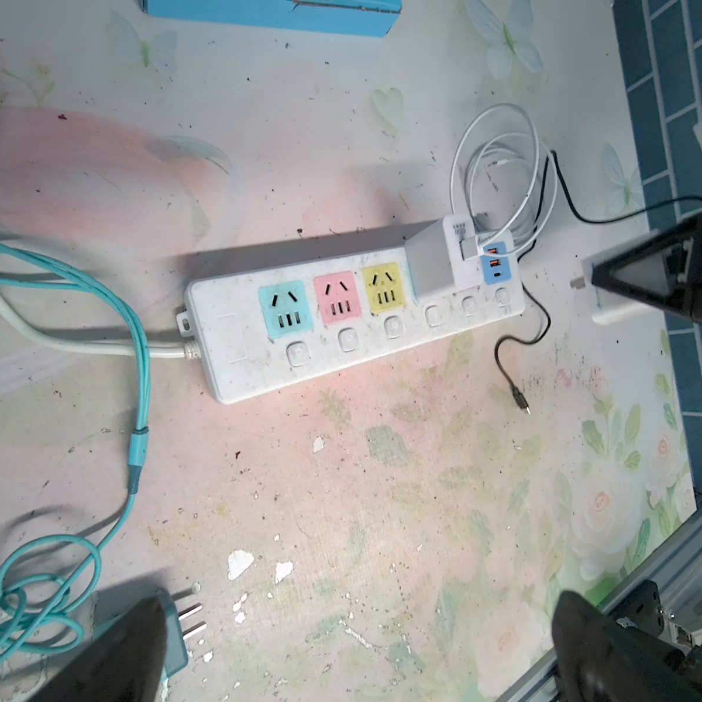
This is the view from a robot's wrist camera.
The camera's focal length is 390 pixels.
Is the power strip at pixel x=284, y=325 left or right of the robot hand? That's left.
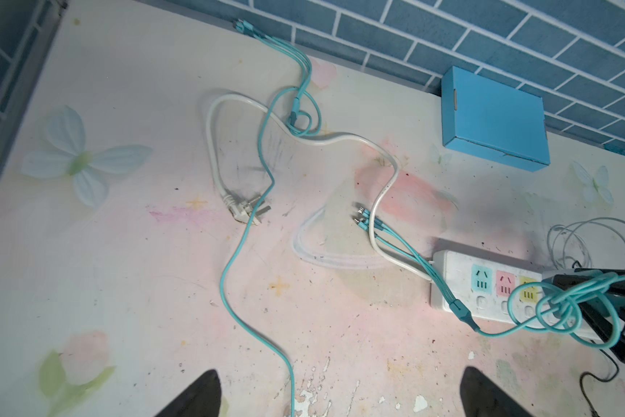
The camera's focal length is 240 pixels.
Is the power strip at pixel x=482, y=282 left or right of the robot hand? That's right.
